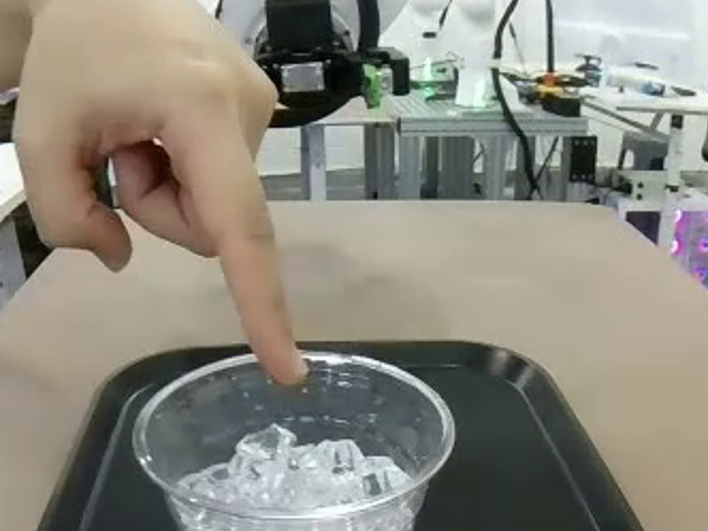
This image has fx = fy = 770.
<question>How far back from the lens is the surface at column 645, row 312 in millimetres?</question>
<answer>579 mm</answer>
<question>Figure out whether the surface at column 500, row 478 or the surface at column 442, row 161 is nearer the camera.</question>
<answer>The surface at column 500, row 478</answer>
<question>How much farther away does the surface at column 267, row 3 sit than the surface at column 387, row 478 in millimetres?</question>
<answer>338 mm</answer>
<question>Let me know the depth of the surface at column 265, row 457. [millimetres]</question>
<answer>239 mm</answer>
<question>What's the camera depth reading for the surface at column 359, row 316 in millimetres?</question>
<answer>550 mm</answer>
